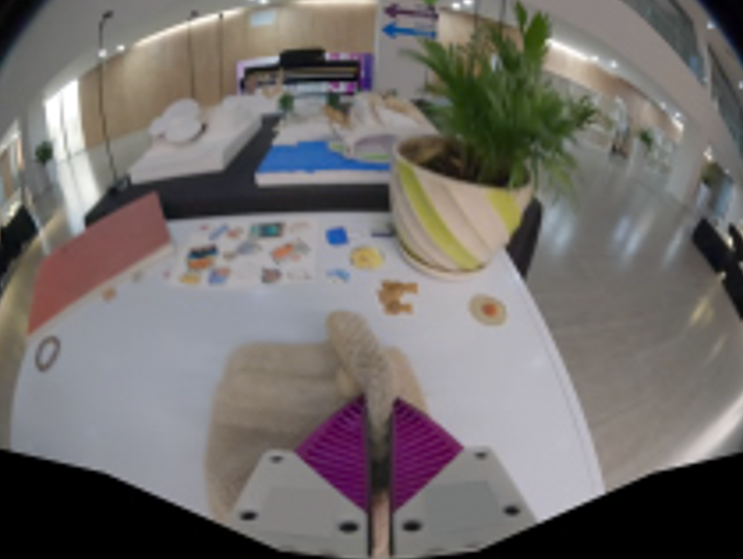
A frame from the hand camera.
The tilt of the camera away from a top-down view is 47°.
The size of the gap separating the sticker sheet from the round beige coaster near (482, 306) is 8.0 inches.
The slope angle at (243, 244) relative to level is 2°.
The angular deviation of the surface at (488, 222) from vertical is 6°.
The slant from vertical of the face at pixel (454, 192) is 3°.
